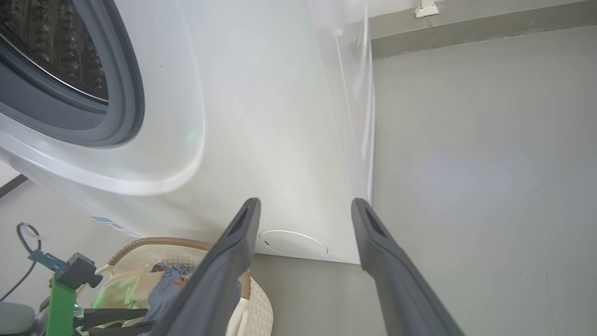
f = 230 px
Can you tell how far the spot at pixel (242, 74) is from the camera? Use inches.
It's about 5 inches away.
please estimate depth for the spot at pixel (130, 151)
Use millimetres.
Somewhere near 272 millimetres.
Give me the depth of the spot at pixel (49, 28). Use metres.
It's about 0.36 metres away.
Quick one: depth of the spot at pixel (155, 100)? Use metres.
Somewhere near 0.20 metres.
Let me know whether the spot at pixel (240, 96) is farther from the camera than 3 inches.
Yes
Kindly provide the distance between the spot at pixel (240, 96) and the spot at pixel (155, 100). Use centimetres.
Roughly 10 centimetres.
